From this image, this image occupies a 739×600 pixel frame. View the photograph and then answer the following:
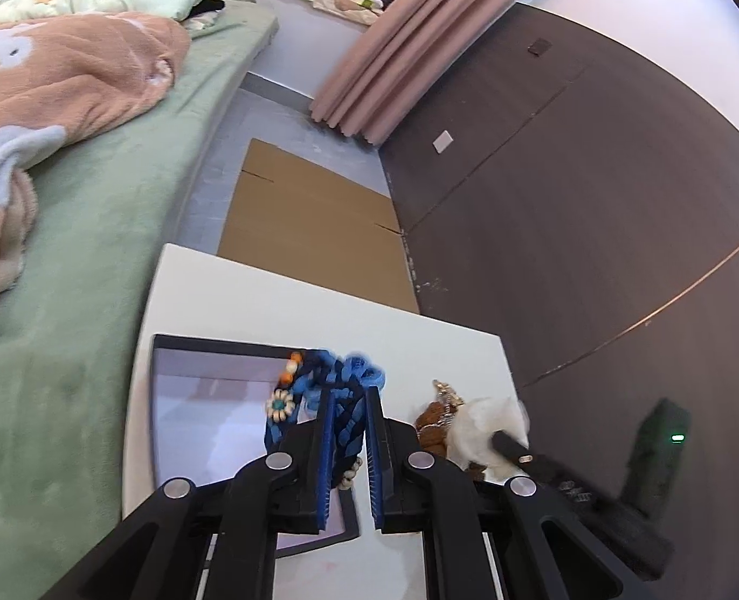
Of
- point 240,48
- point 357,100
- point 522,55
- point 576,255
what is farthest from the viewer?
point 357,100

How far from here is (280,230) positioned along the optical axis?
972 mm

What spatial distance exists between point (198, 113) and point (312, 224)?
713 millimetres

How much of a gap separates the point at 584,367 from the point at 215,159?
1238 mm

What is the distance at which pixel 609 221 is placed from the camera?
66.0 cm

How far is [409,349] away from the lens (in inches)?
13.42

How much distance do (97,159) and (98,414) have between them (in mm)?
245

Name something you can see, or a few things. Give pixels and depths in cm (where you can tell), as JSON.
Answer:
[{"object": "green-covered bed", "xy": [78, 271], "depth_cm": 17.3}, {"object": "dark wall panel", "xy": [590, 211], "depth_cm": 71.0}, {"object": "white table", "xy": [294, 303], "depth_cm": 28.2}, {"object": "dark-rimmed tray", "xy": [175, 346], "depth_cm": 15.0}, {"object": "pink blanket", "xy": [24, 109]}, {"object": "blue braided bracelet", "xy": [342, 395]}]

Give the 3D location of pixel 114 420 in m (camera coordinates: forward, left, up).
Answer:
(0.154, 0.161, -0.076)

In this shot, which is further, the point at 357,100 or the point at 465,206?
the point at 357,100

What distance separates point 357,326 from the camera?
0.31 meters

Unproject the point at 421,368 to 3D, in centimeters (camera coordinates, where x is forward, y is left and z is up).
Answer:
(33.8, -5.5, -7.0)

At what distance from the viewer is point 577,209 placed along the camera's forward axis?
74.5cm

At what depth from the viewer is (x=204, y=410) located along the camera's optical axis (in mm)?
186

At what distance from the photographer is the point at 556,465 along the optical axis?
18.0 cm

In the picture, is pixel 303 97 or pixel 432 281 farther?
pixel 303 97

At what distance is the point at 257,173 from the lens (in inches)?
41.28

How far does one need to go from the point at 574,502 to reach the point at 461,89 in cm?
157.1
